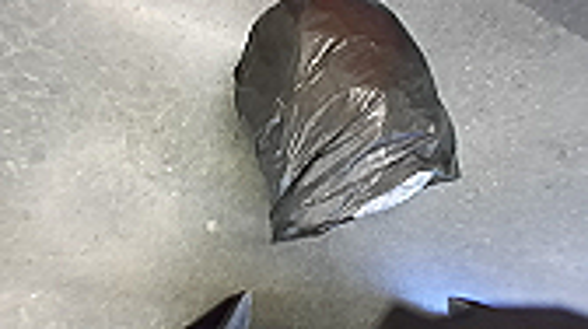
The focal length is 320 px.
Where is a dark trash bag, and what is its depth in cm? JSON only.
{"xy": [351, 106], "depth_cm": 33.9}
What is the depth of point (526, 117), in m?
0.732
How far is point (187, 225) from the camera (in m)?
0.514
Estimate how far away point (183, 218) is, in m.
0.511
